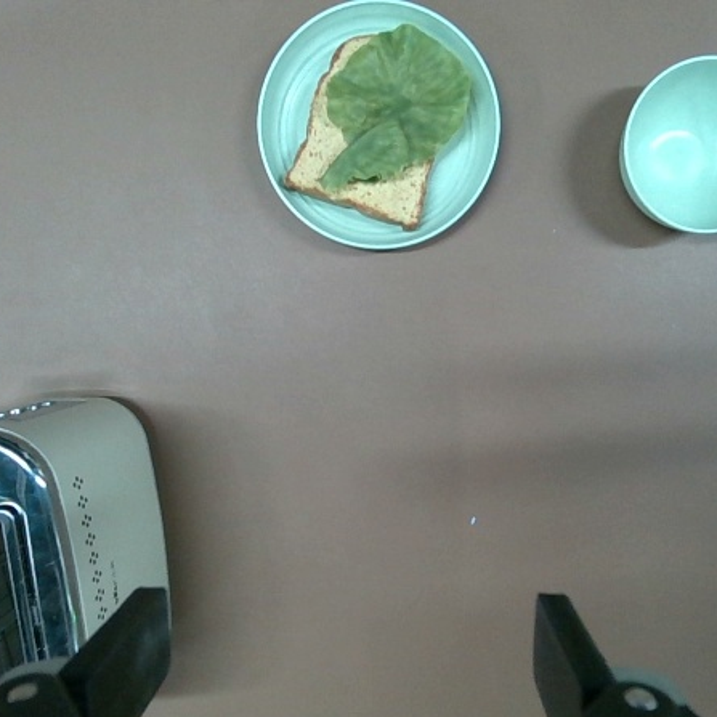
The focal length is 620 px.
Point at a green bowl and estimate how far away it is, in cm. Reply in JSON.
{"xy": [709, 129], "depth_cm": 51.4}
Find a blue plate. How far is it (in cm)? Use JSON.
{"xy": [462, 167], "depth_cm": 52.5}
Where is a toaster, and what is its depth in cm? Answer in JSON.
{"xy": [28, 501], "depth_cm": 38.1}
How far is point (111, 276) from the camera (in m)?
0.538
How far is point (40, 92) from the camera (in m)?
0.521
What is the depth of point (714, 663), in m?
0.586
